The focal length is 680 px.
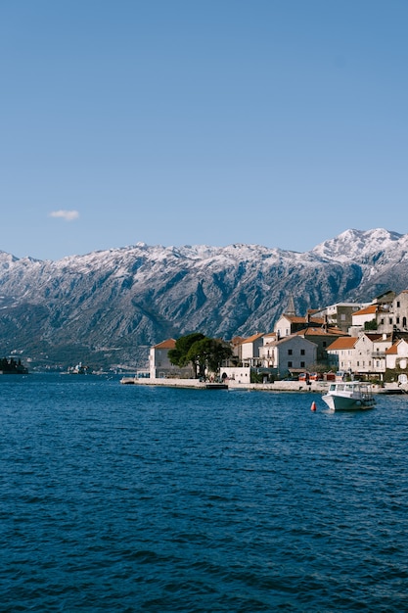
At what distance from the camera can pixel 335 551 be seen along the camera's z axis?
88.7ft

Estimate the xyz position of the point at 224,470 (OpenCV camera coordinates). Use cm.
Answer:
(131, 1043, 4350)

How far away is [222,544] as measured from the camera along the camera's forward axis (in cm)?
2786

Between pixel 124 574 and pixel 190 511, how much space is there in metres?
8.48

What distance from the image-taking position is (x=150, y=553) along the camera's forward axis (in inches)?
1059

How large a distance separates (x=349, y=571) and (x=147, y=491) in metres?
15.0

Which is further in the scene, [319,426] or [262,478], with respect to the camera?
[319,426]

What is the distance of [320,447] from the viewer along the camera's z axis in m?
53.8

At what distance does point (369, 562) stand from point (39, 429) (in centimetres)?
4929

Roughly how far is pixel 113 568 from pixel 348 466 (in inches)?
929

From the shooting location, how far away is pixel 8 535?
1158 inches

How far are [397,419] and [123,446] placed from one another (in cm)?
3505

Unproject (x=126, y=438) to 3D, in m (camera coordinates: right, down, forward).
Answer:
(-6.90, 11.75, 61.03)

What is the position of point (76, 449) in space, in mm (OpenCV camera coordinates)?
(-9847, 11097, 52938)

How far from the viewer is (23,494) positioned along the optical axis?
36.8 meters

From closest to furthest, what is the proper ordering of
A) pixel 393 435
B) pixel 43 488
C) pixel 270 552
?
pixel 270 552 < pixel 43 488 < pixel 393 435

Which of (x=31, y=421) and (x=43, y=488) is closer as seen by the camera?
(x=43, y=488)

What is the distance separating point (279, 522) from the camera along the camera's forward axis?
102ft

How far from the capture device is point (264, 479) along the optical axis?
40531mm

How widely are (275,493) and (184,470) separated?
8390 mm

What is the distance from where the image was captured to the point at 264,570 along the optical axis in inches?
985

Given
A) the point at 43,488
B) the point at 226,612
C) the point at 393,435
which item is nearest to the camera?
the point at 226,612

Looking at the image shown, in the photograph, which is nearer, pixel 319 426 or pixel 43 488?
pixel 43 488
